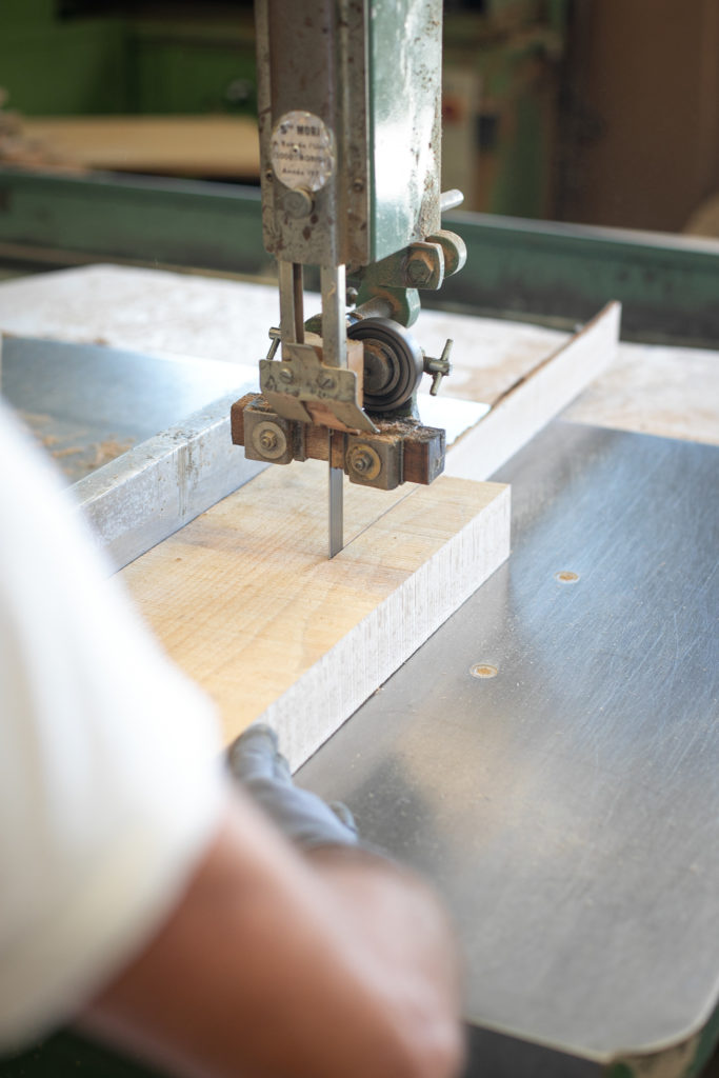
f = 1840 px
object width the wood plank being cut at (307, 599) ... 0.20 m
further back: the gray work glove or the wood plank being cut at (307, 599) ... the wood plank being cut
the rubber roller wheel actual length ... 0.07 m
